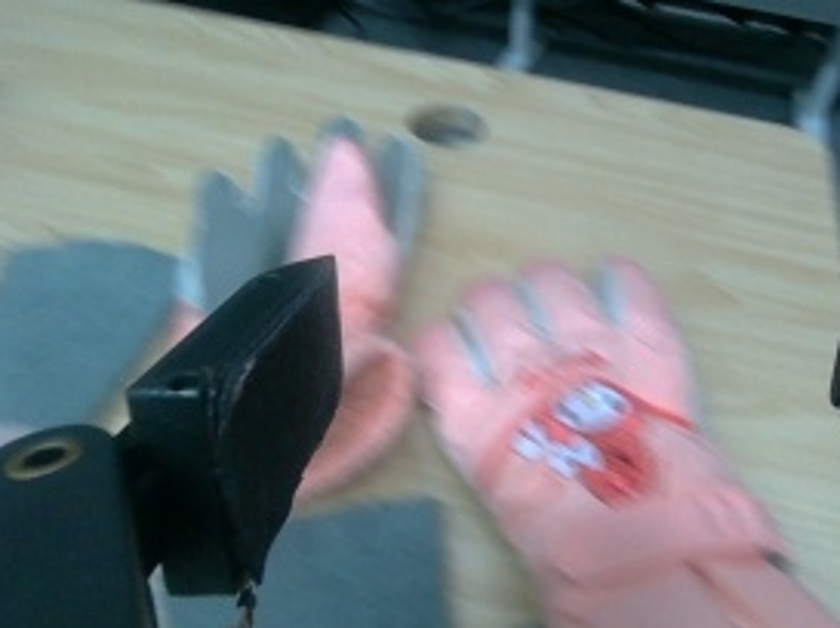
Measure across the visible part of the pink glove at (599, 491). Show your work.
Physical size ~ 7.3 cm
Opposite edges: (512, 539), (701, 436)
Size in the image = sqrt((701 - 512)**2 + (539 - 436)**2) = 215 px
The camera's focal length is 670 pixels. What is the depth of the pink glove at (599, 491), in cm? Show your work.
Depth = focal length * physical size / size in the image = 670 * 7.3 / 215 = 22.7 cm
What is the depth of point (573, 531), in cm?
20.5
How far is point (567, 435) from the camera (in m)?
0.233
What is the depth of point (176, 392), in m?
0.062
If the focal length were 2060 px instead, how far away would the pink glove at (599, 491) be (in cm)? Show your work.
Depth = focal length * physical size / size in the image = 2060 * 7.3 / 215 = 69.9 cm
